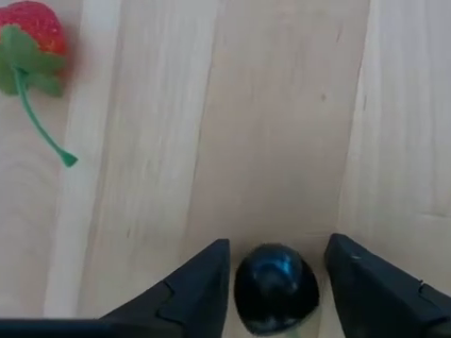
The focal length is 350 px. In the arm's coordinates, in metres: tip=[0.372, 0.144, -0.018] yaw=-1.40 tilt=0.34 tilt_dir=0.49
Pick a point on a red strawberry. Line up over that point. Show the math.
Red strawberry: pixel (29, 15)
Where the gripper would land: (282, 254)
Gap right in the picture ≈ -0.069 m
Gap up in the picture ≈ 0.070 m
Picture right, in the arm's axes = (cos(yaw), sin(yaw)) = (cos(-1.40), sin(-1.40)) = (0.170, -0.985)
Picture up, in the arm's axes = (-sin(yaw), cos(yaw)) = (0.985, 0.170)
Move = gap right × picture right + gap up × picture up = -0.069 × (0.170, -0.985) + 0.070 × (0.985, 0.170) = (0.057, 0.080) m
Target = tip + move = (0.372, 0.144) + (0.057, 0.080) = (0.429, 0.224) m
Length of the move = √(0.057² + 0.080²) = 0.098 m
Lined up before moving (within 0.02 m)? 0.098 ≥ 0.02, so no
